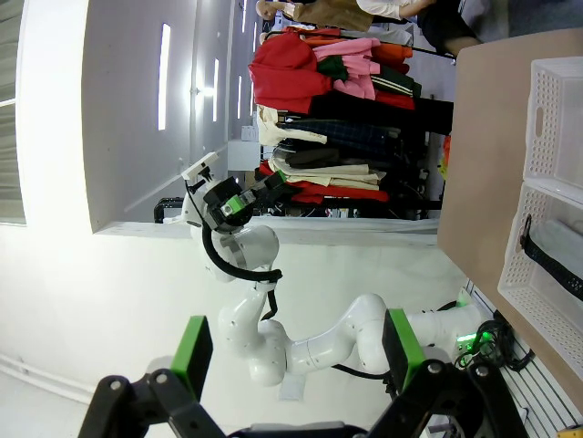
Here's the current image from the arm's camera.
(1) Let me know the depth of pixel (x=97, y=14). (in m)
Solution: 1.502 m
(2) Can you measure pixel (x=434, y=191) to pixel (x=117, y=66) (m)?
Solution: 2.738 m
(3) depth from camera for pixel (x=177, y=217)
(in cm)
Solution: 221.6 cm
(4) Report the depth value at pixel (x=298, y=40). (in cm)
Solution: 161.9 cm
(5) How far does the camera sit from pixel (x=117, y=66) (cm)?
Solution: 193.2 cm
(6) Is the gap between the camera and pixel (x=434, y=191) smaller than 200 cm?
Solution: No
